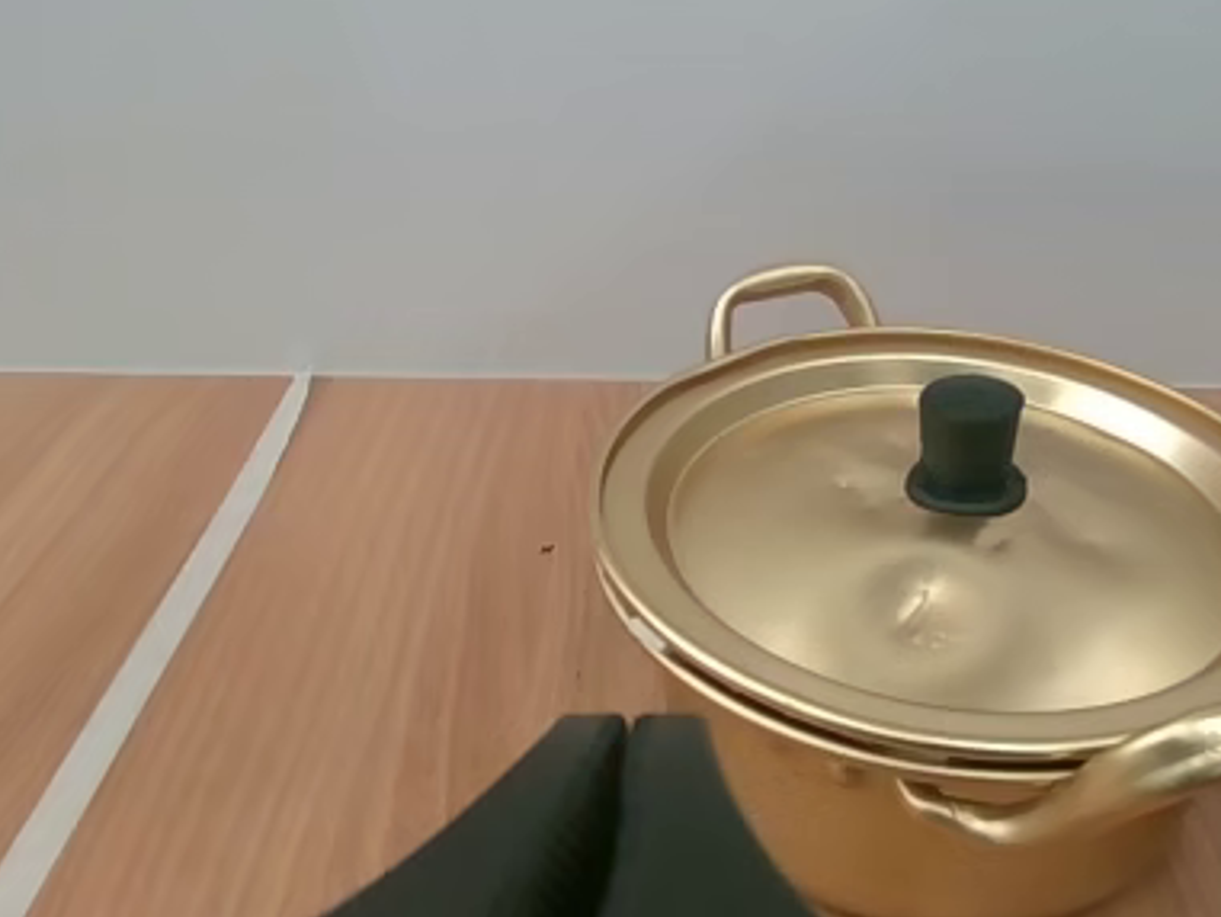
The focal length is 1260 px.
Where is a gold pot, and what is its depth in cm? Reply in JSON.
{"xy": [982, 591], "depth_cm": 26.2}
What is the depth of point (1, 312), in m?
0.48
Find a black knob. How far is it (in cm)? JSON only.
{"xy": [969, 476], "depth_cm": 27.8}
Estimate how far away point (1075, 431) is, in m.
0.33
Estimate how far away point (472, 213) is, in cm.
46.2
